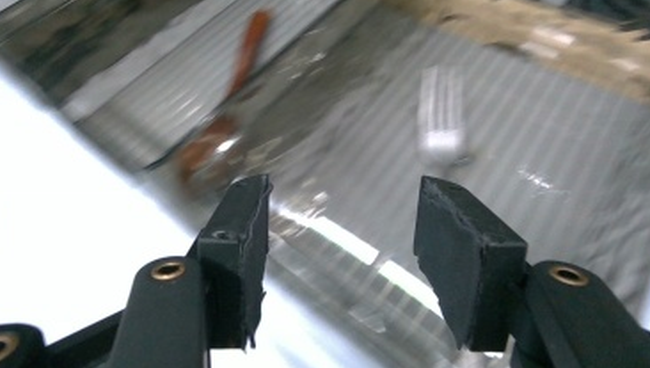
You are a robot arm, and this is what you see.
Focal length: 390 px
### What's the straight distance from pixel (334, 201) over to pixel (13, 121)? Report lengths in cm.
26.2

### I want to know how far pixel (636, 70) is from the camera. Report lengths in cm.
26.3

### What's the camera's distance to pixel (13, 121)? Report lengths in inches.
11.3

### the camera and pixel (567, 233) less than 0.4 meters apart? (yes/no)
yes

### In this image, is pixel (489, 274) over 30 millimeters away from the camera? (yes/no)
yes

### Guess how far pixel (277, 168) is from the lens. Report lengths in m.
0.249

